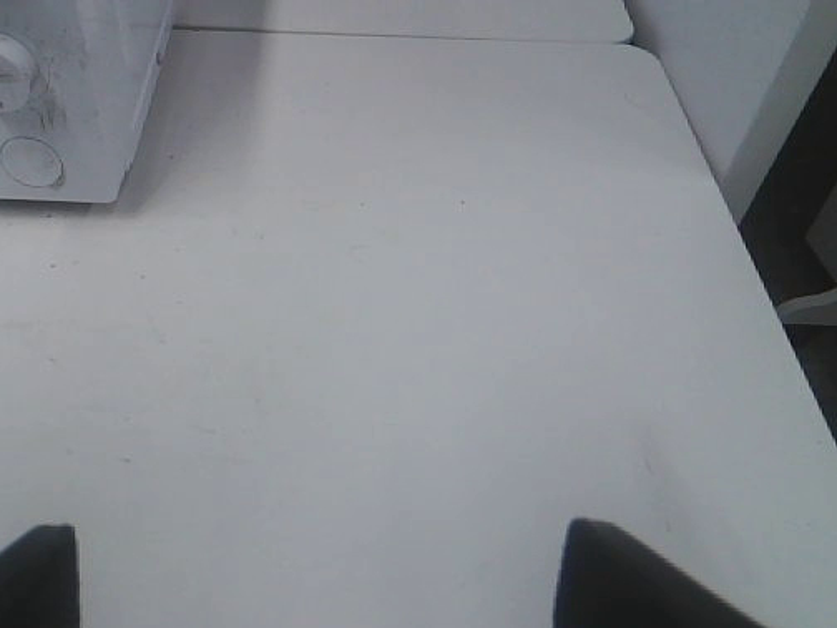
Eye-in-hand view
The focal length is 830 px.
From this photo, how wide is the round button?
3.6 centimetres.
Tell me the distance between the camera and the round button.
49.1 centimetres.
